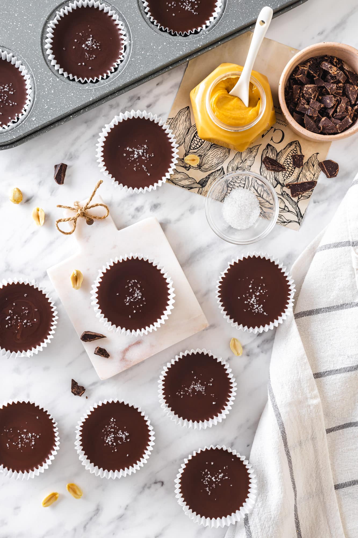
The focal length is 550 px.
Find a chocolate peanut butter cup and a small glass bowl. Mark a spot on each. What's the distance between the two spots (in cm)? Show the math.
Chocolate peanut butter cup: pixel (136, 151), depth ≈ 46.8 cm
Small glass bowl: pixel (262, 199), depth ≈ 48.2 cm
Offset in the image plane ≈ 11.5 cm
Depth offset = 48.2 − 46.8 = 1.4 cm
Total distance = √(offset in the image plane² + depth offset²) = √(11.5² + 1.4²) = 11.6 cm
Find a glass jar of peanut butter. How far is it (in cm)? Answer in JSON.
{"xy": [231, 108], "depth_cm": 45.3}
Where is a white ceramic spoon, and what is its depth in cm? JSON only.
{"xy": [252, 54], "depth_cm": 42.2}
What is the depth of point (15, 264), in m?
0.48
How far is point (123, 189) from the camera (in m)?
0.47
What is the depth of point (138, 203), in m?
0.48
